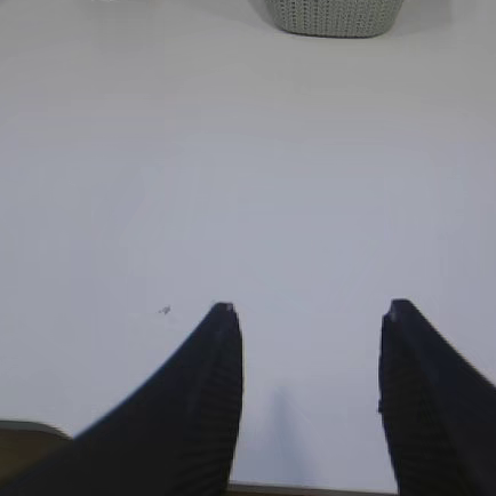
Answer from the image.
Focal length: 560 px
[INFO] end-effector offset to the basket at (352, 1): right: 0.049 meters, then up: 0.026 meters, then forward: 0.434 meters
